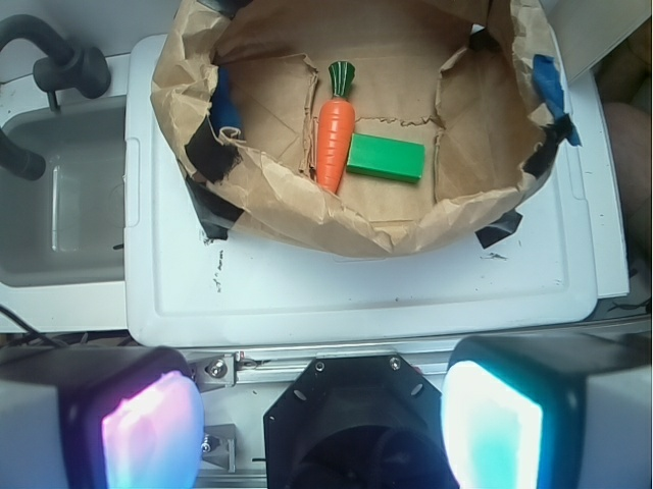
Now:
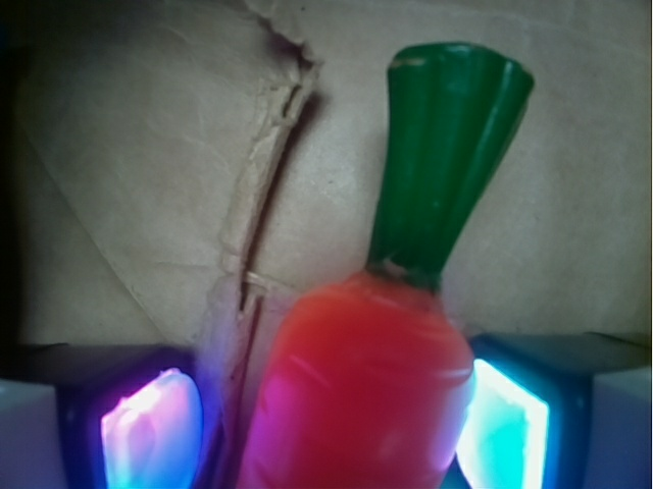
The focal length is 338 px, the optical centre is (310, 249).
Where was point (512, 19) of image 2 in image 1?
[359, 55]
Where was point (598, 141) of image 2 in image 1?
[381, 77]
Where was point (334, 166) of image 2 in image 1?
[326, 92]
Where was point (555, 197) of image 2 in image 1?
[373, 90]
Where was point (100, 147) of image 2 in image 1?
[273, 96]
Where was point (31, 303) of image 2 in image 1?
[261, 133]
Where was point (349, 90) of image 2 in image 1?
[326, 77]
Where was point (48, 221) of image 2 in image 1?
[263, 114]
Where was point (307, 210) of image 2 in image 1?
[322, 102]
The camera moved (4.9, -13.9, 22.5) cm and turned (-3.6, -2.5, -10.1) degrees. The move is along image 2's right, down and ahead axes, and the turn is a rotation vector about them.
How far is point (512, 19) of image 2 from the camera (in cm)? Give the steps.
Same point in image 1: (359, 55)
Lens distortion: too large to triangulate
Depth by eye ≈ 6.3 cm
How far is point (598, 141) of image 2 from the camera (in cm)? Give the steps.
Same point in image 1: (381, 77)
Lens distortion: too large to triangulate
Depth by eye ≈ 6.1 cm
